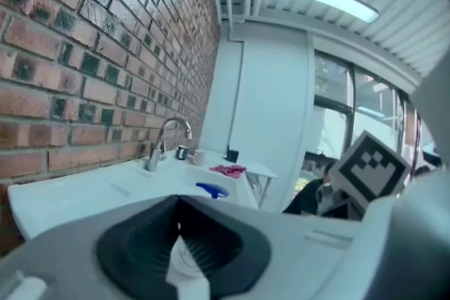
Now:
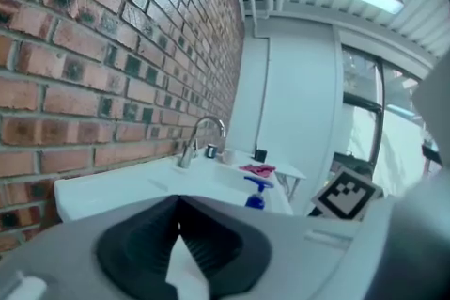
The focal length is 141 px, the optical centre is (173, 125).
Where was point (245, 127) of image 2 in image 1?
[218, 128]
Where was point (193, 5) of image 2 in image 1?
[164, 4]
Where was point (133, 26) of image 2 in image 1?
[92, 23]
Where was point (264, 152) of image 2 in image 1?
[236, 153]
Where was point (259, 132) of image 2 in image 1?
[232, 133]
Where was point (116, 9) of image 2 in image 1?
[75, 5]
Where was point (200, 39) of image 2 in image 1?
[170, 38]
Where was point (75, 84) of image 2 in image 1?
[26, 84]
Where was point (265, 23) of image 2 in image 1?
[240, 28]
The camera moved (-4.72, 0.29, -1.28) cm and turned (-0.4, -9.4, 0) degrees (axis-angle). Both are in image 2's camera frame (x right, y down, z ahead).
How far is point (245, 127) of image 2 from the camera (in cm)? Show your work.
Match in image 1: (218, 128)
Lens distortion: too large to triangulate
Depth by eye ≈ 171.0 cm
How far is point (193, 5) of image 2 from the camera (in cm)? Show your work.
Match in image 1: (164, 4)
Lens distortion: too large to triangulate
Depth by eye ≈ 51.0 cm
